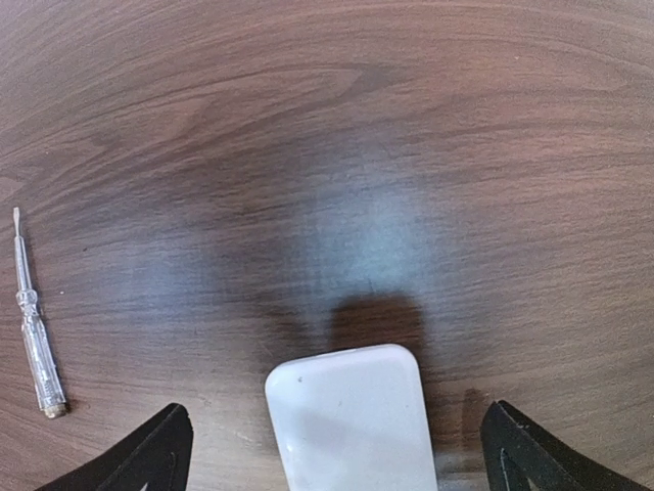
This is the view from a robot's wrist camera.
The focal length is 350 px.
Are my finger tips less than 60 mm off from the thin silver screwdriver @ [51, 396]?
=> No
